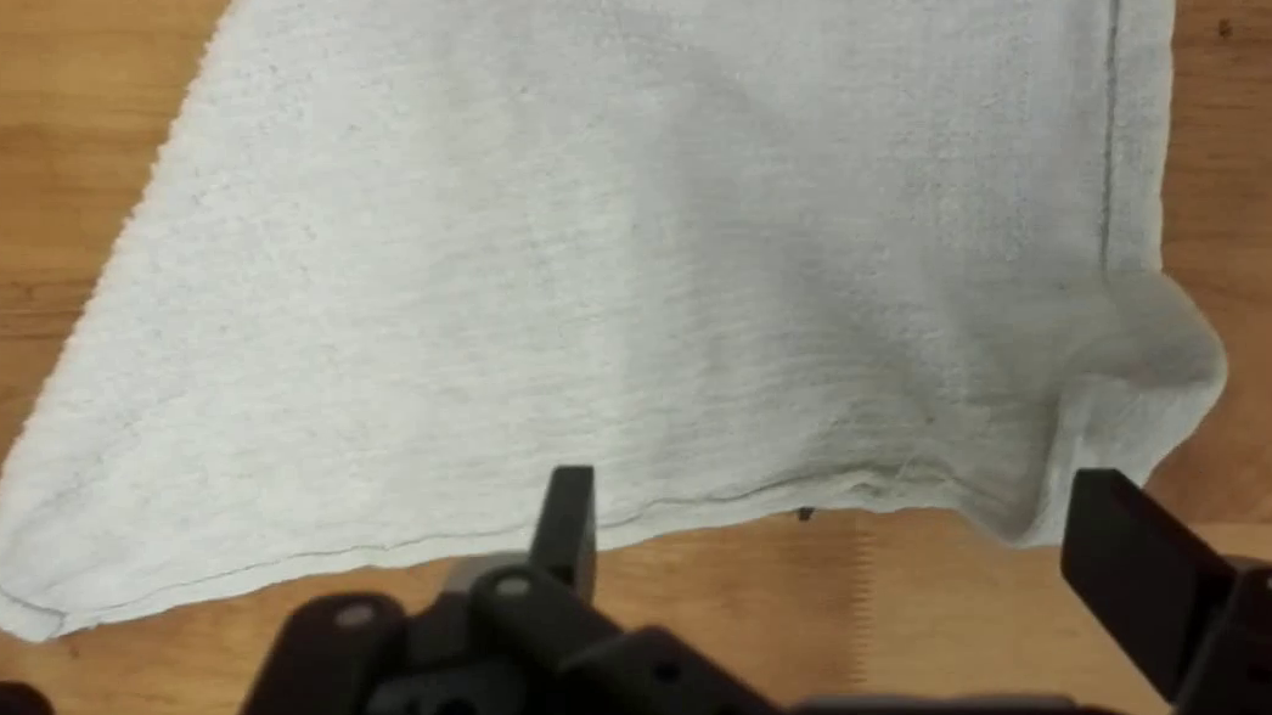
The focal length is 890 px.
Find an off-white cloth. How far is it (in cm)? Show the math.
Position in the image: (670, 209)
Endpoints: (95, 292), (1158, 190)
Span in the image = √((1158 − 95)² + (292 − 190)²) = 1068 px
True span ≈ 29.4 cm
Depth = focal length × true span / span in the image = 890 × 29.4 / 1068 = 24.5 cm
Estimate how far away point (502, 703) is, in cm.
11.5
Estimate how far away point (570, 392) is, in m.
0.260
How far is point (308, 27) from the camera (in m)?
0.237
